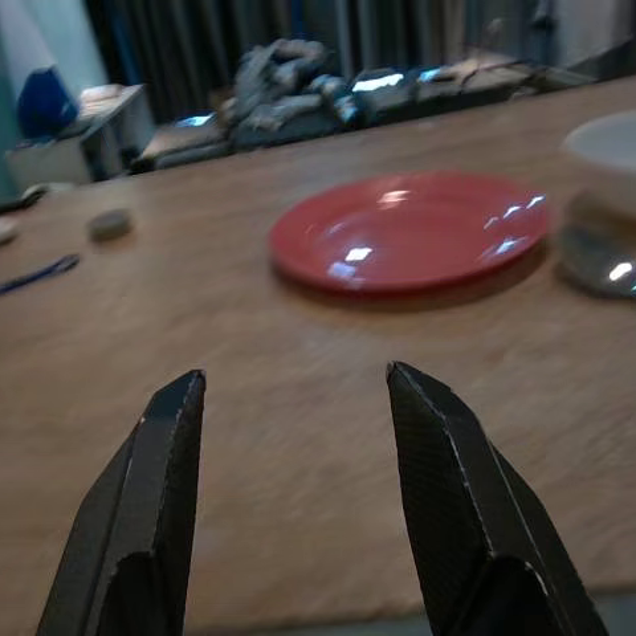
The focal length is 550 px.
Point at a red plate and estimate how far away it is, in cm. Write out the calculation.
Position in the image: (395, 232)
Edges: (271, 244), (548, 219)
Apparent size = √((548 - 271)² + (244 - 219)²) = 278 px
Physical size ≈ 20.1 cm
Depth = focal length · physical size / apparent size = 550 · 20.1 / 278 = 39.8 cm
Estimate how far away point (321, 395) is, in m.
0.282
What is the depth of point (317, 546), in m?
0.206
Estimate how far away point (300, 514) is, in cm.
21.9
